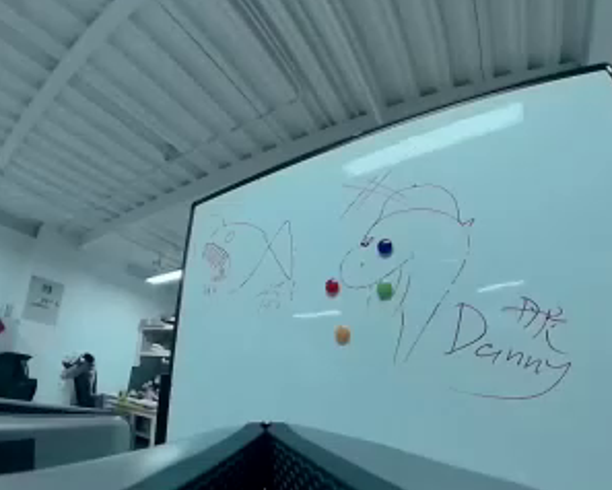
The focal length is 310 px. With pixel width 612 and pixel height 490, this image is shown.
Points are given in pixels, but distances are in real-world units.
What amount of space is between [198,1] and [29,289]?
3.72m

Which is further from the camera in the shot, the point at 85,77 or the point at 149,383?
the point at 149,383

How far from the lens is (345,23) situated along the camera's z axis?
1.51 m

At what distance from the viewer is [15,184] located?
2.30 metres

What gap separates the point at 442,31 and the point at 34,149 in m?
3.17

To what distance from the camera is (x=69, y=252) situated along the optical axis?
3446 millimetres

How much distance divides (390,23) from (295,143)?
1.07 meters

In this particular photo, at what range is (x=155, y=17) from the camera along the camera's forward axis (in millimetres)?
1377

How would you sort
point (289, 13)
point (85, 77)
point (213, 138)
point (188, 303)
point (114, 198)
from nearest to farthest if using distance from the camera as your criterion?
1. point (188, 303)
2. point (289, 13)
3. point (85, 77)
4. point (213, 138)
5. point (114, 198)

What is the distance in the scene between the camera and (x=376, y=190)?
0.67m

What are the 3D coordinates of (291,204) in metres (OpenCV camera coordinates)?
(-0.035, -0.101, 0.779)

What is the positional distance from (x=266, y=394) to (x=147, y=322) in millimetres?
3740

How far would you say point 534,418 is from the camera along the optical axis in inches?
14.70

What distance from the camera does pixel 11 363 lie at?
48.70 inches

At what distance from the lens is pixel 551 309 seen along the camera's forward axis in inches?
16.55

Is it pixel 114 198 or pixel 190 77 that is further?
pixel 114 198

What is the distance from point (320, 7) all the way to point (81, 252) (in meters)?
3.97

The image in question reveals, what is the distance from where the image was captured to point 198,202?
100.6 centimetres

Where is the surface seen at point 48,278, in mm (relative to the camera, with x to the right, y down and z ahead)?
(-3241, 373, 3166)

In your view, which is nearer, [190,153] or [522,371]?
[522,371]

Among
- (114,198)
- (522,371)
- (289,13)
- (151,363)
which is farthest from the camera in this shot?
(151,363)

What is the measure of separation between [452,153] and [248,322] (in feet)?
1.90

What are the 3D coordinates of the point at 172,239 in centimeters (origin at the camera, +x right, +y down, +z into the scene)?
(-164.6, -8.2, 363.2)
